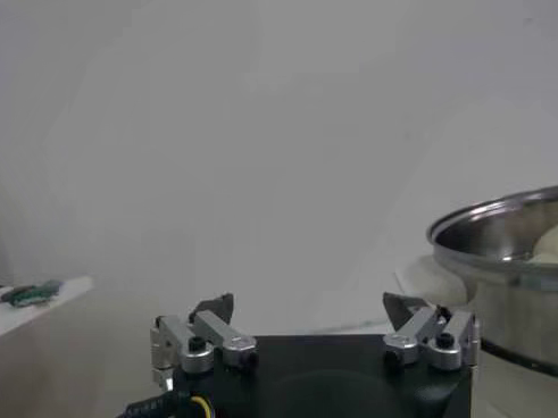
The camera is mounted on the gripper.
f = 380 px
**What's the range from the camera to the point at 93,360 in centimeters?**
75.5 cm

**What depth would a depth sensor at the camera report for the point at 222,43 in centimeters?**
67.4 cm

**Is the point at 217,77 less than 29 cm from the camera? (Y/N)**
N

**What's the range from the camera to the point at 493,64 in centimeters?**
62.6 cm

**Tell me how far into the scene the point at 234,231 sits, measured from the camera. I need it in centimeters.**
70.2 cm

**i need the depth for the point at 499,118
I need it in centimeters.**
63.4 cm

